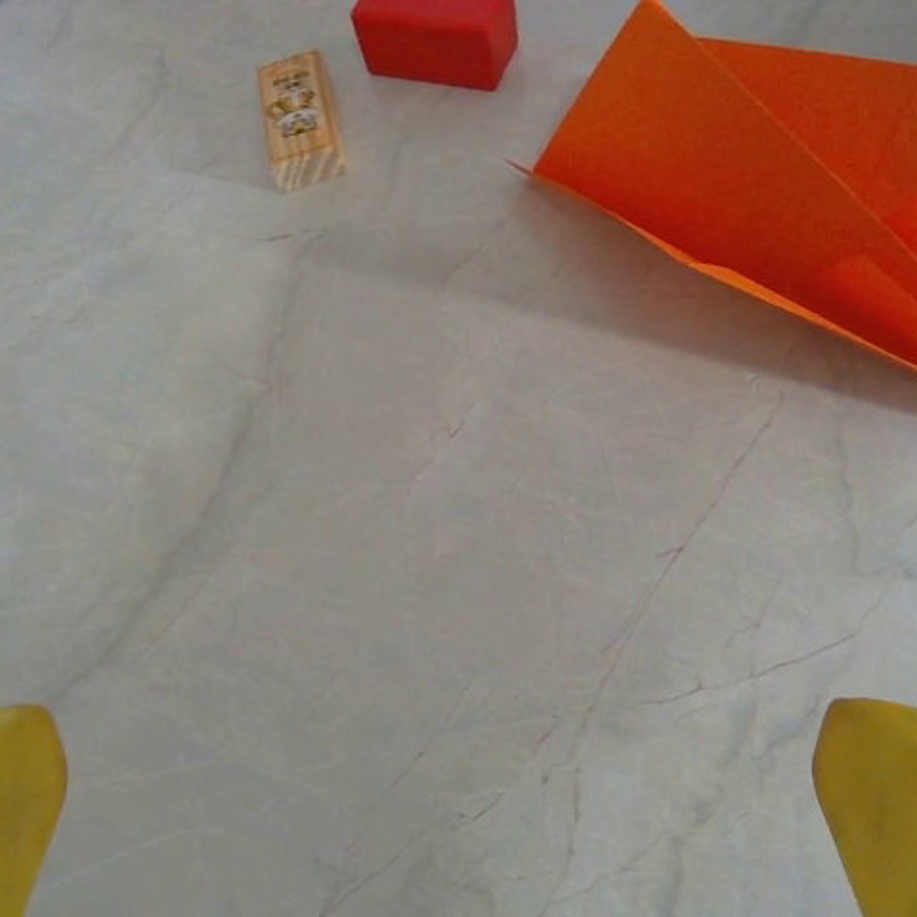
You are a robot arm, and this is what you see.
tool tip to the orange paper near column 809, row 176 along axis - 16.4 centimeters
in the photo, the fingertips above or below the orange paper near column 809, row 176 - below
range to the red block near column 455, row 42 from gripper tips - 28.2 centimeters
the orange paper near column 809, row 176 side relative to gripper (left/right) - right
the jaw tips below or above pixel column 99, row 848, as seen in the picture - above
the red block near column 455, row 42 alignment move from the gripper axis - right 1.0 centimeters, then up 9.2 centimeters
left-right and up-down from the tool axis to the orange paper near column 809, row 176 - right 11.0 centimeters, then up 5.2 centimeters
